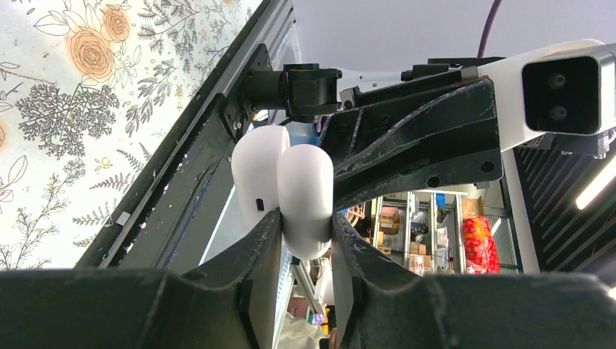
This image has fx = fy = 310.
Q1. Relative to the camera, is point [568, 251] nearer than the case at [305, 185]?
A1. no

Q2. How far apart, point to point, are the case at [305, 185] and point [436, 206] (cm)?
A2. The distance is about 452.6 centimeters.

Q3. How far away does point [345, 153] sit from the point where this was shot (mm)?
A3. The depth is 197 millimeters.

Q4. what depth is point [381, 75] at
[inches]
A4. That's 19.8 inches.

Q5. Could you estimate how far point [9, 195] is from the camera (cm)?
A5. Its depth is about 21.1 centimeters.

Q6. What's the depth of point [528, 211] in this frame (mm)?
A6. Around 4059 millimeters.

